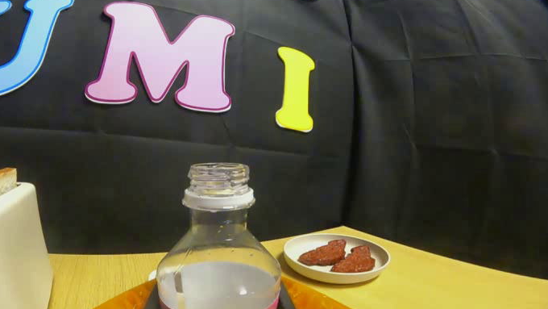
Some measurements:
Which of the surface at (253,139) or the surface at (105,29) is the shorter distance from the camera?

The surface at (105,29).

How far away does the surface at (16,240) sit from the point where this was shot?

4.9 inches.

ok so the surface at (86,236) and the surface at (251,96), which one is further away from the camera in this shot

The surface at (251,96).

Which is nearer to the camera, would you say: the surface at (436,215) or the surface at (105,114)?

The surface at (105,114).

